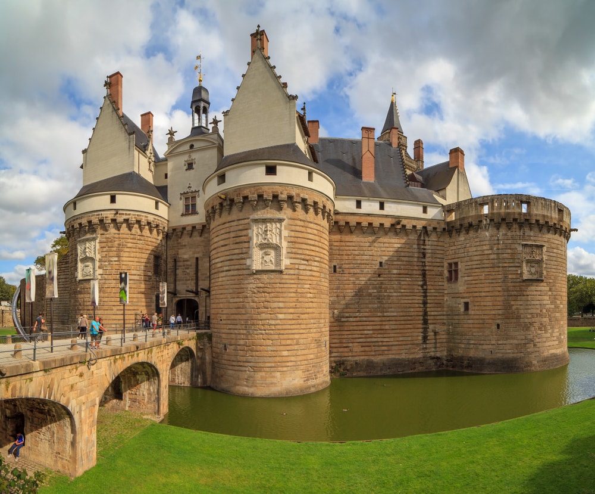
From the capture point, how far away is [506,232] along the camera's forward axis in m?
30.0

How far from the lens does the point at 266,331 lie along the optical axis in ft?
75.6

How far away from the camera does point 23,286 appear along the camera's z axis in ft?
110

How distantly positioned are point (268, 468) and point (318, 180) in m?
17.2

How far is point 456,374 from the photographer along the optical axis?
29.5 m

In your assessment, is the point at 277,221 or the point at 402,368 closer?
the point at 277,221

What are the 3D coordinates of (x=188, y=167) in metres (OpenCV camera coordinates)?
(-9.07, -6.57, 32.94)

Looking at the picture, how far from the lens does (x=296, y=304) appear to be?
2355cm

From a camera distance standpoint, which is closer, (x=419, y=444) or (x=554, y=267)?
(x=419, y=444)

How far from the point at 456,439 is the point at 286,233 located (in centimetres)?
1371

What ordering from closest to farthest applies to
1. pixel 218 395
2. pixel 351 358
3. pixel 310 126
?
pixel 218 395 → pixel 351 358 → pixel 310 126

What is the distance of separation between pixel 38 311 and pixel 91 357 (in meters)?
32.3

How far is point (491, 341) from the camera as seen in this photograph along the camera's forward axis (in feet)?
96.5

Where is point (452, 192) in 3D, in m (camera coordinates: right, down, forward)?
(14.02, -4.95, 35.88)

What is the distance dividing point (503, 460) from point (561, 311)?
941 inches

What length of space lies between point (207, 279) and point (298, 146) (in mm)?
12542

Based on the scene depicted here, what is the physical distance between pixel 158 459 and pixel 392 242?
22.4 m

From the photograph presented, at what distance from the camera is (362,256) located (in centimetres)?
3016

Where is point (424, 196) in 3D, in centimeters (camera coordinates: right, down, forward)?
(1051, -414, 3281)

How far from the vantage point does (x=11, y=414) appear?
14.1 m

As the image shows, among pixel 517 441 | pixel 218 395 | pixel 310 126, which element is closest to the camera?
pixel 517 441

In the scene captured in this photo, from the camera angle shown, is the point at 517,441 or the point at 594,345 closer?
the point at 517,441

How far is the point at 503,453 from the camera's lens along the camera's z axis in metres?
13.4
